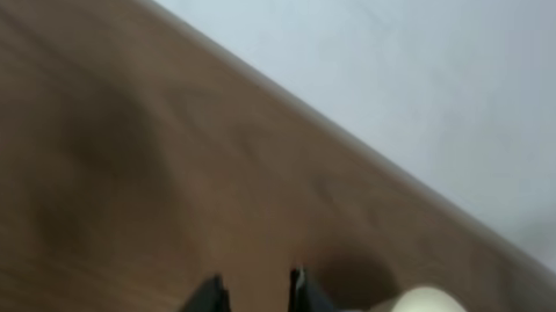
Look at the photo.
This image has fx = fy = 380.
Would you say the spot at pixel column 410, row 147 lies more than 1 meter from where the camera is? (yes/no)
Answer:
No
